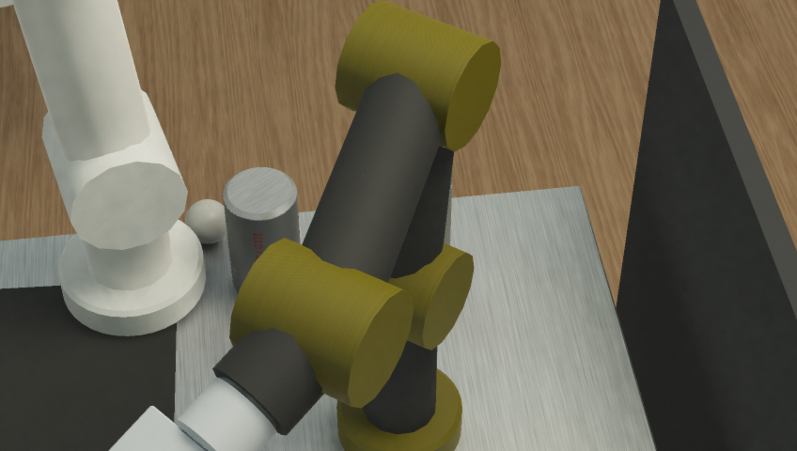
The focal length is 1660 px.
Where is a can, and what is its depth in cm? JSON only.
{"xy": [257, 216], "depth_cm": 145.7}
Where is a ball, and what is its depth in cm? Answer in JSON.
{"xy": [207, 221], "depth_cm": 156.7}
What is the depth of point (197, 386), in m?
1.479
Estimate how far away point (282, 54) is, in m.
2.906
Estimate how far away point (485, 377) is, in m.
1.486
